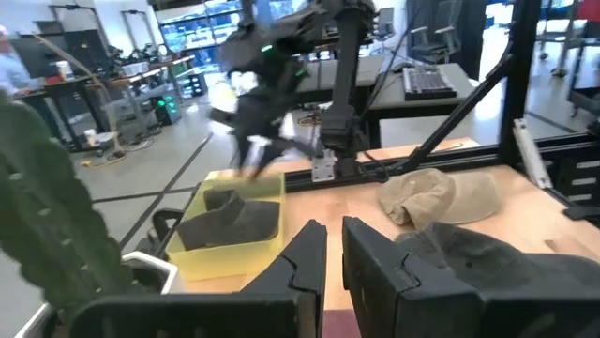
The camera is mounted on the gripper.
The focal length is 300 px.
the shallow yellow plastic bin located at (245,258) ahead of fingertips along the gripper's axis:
31 cm
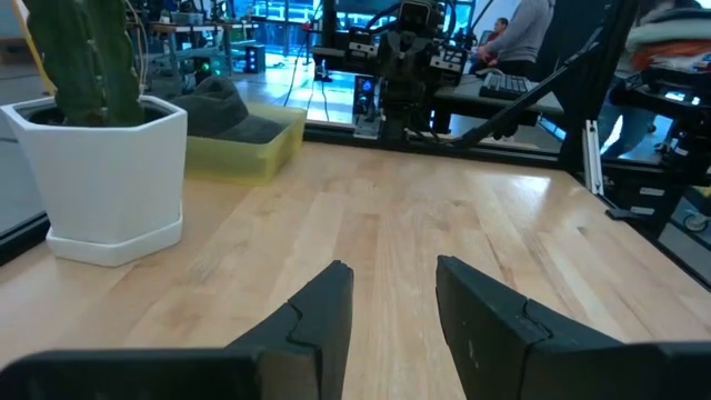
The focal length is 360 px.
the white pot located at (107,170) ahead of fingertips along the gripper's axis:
20 cm
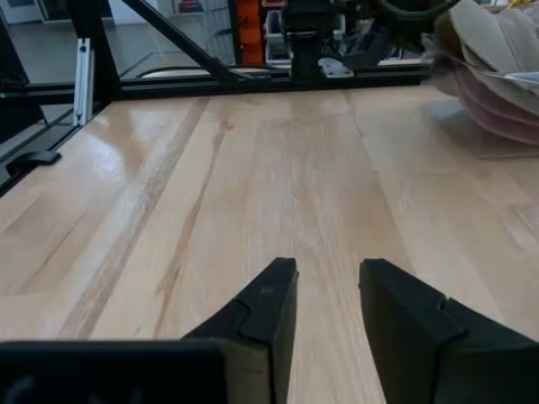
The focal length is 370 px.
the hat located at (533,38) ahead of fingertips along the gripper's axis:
30 cm
